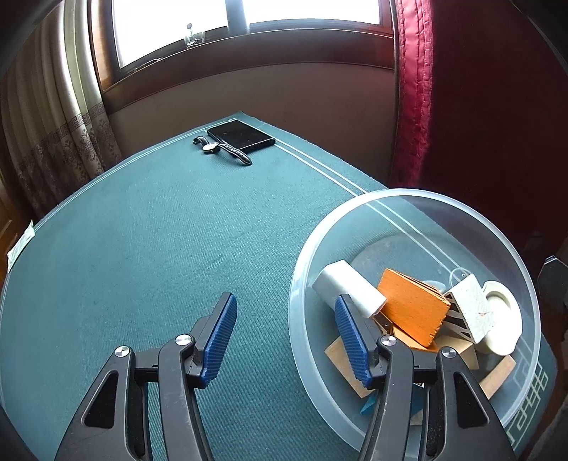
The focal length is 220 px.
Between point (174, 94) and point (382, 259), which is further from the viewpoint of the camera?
point (174, 94)

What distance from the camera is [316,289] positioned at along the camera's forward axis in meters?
0.138

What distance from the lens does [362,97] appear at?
0.518m

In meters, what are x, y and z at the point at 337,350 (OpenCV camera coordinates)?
(0.031, 0.064, 0.111)

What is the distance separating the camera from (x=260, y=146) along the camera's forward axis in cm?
32.3

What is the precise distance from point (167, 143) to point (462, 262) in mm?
550

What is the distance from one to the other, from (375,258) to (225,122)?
1.471 feet

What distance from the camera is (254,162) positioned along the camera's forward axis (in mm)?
296

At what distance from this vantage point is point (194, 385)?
2.42 inches

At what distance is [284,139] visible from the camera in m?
0.344

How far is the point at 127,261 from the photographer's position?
0.622ft

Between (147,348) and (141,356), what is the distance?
0.090 m

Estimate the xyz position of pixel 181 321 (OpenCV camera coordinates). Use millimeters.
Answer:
(-79, 64, 147)

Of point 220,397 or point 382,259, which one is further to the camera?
point 382,259

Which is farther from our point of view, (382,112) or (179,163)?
(382,112)

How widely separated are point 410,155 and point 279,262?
465 millimetres

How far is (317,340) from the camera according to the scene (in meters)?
0.119
